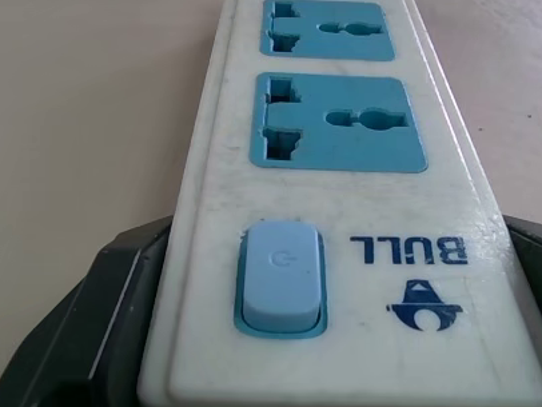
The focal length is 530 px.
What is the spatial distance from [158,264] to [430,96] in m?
0.070

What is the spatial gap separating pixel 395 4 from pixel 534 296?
0.334 feet

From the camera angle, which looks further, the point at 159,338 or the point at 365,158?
the point at 365,158

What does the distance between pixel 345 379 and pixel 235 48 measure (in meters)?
0.087

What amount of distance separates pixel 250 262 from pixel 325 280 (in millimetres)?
11

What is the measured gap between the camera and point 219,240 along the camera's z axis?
0.270ft

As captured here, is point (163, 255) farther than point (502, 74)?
No

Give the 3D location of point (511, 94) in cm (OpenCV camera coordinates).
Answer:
(8.6, -3.9, 18.4)

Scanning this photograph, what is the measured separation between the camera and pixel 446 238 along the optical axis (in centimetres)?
8.3

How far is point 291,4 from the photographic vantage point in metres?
0.145

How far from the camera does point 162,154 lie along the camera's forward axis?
0.148m

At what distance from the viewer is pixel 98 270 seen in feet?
0.241

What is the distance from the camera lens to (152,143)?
0.498 ft

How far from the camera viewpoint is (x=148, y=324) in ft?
0.243

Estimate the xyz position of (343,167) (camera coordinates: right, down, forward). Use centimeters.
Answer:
(1.3, -0.6, 9.4)

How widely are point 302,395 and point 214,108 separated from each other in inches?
2.56

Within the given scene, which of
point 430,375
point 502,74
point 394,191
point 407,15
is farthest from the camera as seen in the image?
point 502,74

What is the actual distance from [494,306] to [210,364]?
0.133ft

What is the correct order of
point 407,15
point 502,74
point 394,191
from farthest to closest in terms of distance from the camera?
1. point 502,74
2. point 407,15
3. point 394,191

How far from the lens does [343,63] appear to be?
12.2cm

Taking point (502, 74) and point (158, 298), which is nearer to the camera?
point (158, 298)

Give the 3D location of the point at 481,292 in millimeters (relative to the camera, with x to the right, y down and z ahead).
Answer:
(30, 13, 76)

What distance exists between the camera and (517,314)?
73mm
